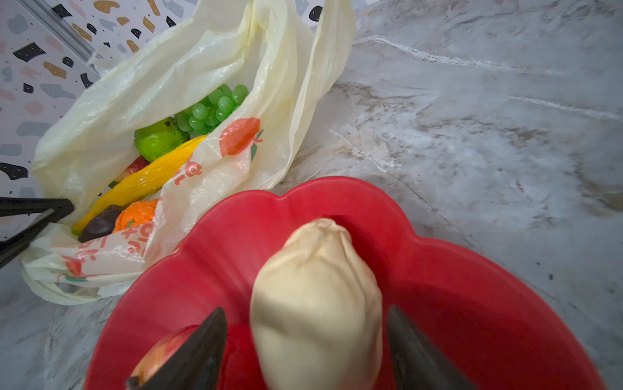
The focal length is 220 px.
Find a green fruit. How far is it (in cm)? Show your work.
Position in the image: (161, 137)
Opposite edges: (137, 149), (177, 127)
Apparent size = sqrt((177 - 137)**2 + (149 - 127)**2) = 46 px
Actual size ~ 6.2 cm
Depth = focal length * actual size / apparent size = 220 * 6.2 / 46 = 29.7 cm
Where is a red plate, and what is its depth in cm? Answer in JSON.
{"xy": [490, 322], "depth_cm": 9.0}
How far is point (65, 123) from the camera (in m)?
0.240
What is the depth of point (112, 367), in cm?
14.2
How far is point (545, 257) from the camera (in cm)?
12.4
